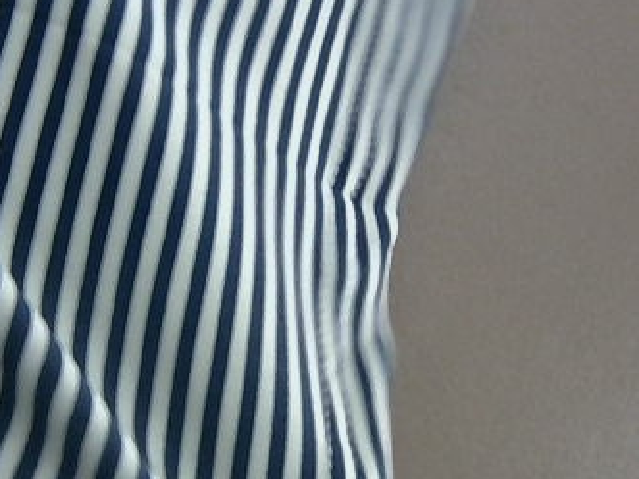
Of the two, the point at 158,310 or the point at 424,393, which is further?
the point at 424,393

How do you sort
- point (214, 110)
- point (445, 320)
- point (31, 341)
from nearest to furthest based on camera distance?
1. point (31, 341)
2. point (214, 110)
3. point (445, 320)

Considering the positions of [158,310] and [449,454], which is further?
[449,454]

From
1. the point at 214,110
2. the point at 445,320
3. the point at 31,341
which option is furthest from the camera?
the point at 445,320

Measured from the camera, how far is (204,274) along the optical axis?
0.607 ft

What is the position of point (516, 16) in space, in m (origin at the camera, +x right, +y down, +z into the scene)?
(0.053, -0.060, 0.242)

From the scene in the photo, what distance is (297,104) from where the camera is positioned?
0.206 meters

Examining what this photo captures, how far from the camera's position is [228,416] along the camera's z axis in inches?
7.26

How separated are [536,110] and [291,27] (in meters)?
0.074

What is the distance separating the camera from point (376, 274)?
0.688 ft

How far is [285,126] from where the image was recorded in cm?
20.4

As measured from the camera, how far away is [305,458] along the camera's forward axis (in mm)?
189

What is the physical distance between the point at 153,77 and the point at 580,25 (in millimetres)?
130

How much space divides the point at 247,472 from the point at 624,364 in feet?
0.385

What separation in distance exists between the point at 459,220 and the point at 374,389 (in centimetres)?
4.9

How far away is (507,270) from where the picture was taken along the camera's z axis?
0.229 meters

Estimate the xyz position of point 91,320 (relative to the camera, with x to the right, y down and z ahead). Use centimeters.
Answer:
(-4.6, 1.6, 17.8)

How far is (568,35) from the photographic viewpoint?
0.250 meters

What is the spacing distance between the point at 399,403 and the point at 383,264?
3.3 cm

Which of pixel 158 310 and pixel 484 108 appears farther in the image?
pixel 484 108

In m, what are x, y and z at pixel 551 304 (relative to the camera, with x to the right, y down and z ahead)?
(0.061, 0.017, 0.235)

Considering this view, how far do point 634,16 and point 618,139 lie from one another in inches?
1.54

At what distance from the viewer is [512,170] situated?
0.769 ft
